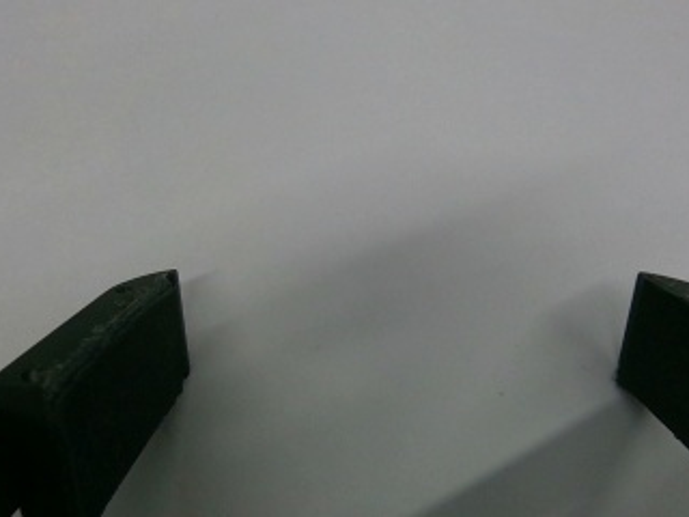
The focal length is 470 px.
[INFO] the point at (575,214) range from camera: 12 centimetres.
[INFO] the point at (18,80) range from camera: 14 centimetres.
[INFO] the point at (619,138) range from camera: 12 centimetres.
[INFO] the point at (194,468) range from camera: 9 centimetres.
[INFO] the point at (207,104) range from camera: 13 centimetres.
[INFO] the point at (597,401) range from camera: 9 centimetres.
